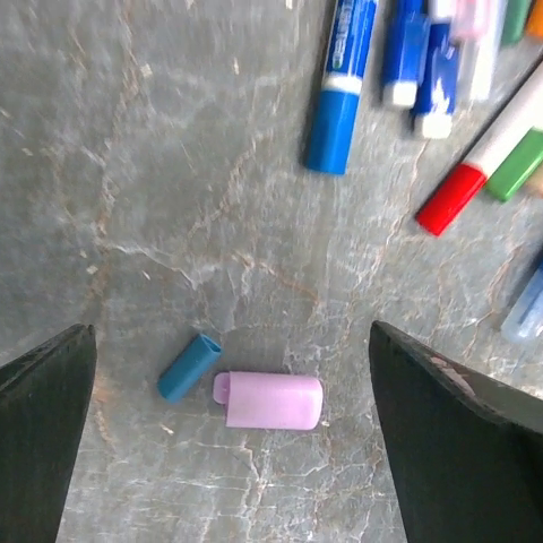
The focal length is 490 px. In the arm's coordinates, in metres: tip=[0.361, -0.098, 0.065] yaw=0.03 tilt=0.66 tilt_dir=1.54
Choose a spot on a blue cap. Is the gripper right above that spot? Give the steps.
Blue cap: at (200, 353)
Where the gripper would land: (225, 287)
Gap right in the picture ≈ -0.011 m
Gap up in the picture ≈ -0.027 m
Picture right, in the arm's axes = (cos(yaw), sin(yaw)) = (cos(0.03), sin(0.03)) = (1.000, 0.030)
Picture up, in the arm's axes = (-sin(yaw), cos(yaw)) = (-0.030, 1.000)
Move = gap right × picture right + gap up × picture up = -0.011 × (1.000, 0.030) + (-0.027) × (-0.030, 1.000) = (-0.010, -0.027) m
Goal = tip + move = (0.361, -0.098) + (-0.010, -0.027) = (0.351, -0.125) m
Length of the move = √((-0.010)² + (-0.027)²) = 0.029 m
Lined up (within 0.02 m)? 0.029 ≥ 0.02, so no
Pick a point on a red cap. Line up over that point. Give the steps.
Red cap: at (464, 181)
Where the gripper would land: (225, 287)
Gap right in the picture ≈ 0.094 m
Gap up in the picture ≈ 0.043 m
Picture right, in the arm's axes = (cos(yaw), sin(yaw)) = (cos(0.03), sin(0.03)) = (1.000, 0.030)
Picture up, in the arm's axes = (-sin(yaw), cos(yaw)) = (-0.030, 1.000)
Move = gap right × picture right + gap up × picture up = 0.094 × (1.000, 0.030) + 0.043 × (-0.030, 1.000) = (0.093, 0.046) m
Goal = tip + move = (0.361, -0.098) + (0.093, 0.046) = (0.454, -0.052) m
Length of the move = √(0.093² + 0.046²) = 0.104 m
Lined up before moving (within 0.02 m)? 0.104 ≥ 0.02, so no
